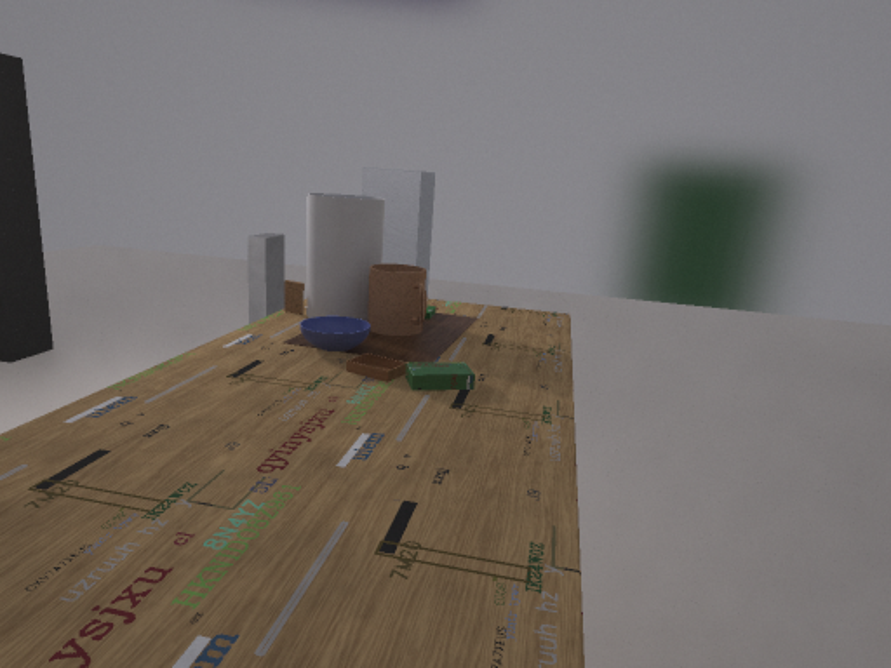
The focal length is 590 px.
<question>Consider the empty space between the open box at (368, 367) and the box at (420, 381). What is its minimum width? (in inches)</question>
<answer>0.4</answer>
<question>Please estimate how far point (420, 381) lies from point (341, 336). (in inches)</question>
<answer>6.4</answer>
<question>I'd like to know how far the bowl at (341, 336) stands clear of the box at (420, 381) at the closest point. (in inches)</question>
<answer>4.5</answer>
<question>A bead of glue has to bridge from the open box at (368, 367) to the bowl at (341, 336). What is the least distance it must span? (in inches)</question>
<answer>1.5</answer>
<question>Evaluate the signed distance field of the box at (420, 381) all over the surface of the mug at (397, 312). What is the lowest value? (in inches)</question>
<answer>7.2</answer>
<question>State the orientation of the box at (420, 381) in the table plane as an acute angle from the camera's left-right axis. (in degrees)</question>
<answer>13</answer>
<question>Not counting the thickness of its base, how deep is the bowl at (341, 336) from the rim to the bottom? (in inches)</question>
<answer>1.3</answer>
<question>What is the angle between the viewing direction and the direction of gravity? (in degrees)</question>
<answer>75</answer>
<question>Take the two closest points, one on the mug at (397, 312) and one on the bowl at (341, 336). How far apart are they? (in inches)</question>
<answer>2.1</answer>
